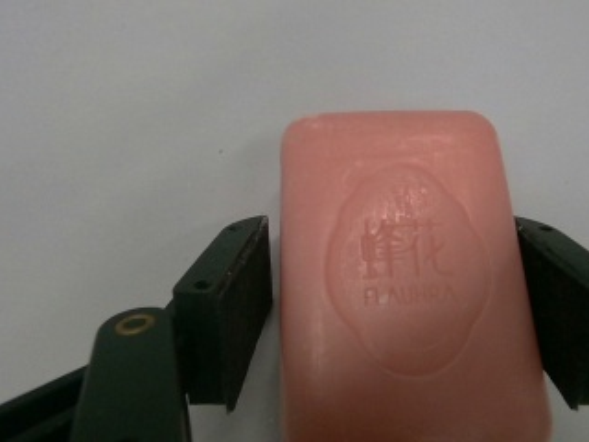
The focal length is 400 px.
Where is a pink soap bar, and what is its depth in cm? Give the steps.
Position in the image: (411, 356)
Opposite edges: (282, 277), (523, 277)
Span in pixels = 523 − 282 = 241 px
Real span ≈ 4.6 cm
Distance from the camera = focal length × real span / span in pixels = 400 × 4.6 / 241 = 7.6 cm
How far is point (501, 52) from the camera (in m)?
0.14
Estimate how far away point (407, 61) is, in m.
0.13
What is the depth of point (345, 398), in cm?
6.8
